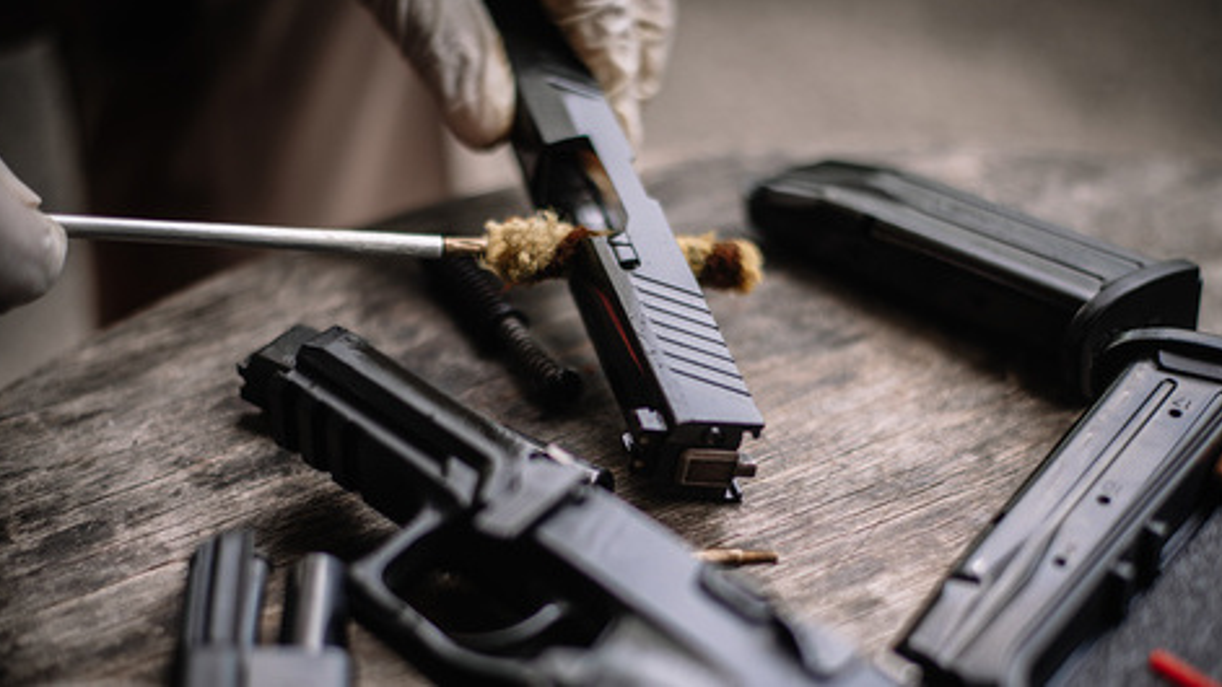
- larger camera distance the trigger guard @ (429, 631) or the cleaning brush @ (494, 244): cleaning brush
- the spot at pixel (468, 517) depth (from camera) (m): 0.378
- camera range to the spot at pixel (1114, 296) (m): 0.462
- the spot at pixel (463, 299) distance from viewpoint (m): 0.505
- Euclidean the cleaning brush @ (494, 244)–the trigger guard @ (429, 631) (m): 0.143
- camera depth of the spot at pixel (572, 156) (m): 0.510
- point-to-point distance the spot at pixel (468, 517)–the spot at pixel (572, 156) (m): 0.174
